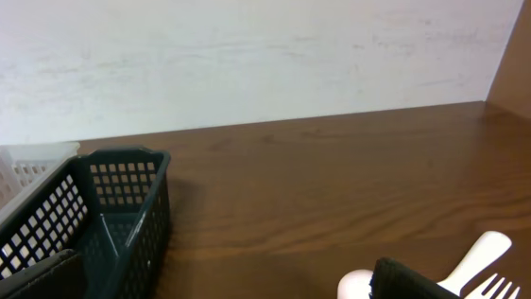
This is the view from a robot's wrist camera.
Question: how far forward must the claw go to be level with the container at (94,211)
(in m) Round it. Return JSON.
Answer: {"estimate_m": 0.26}

Question: Do I correct left or right to get aligned with the container at (94,211)? Return JSON.
Answer: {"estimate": "left"}

